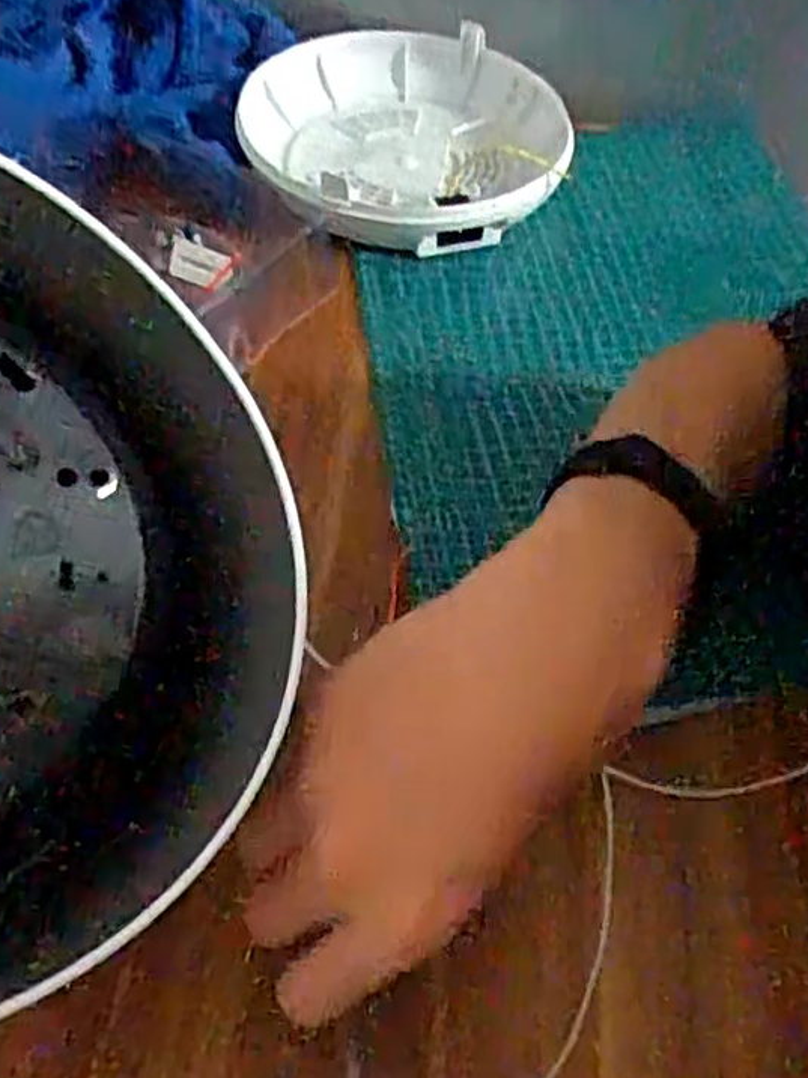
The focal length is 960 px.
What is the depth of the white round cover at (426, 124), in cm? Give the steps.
Edge pixels: (236, 137), (575, 137)
True size ≈ 21.5 cm
Apparent size = 575 - 236 = 339 px
Depth = focal length * true size / apparent size = 960 * 21.5 / 339 = 60.9 cm
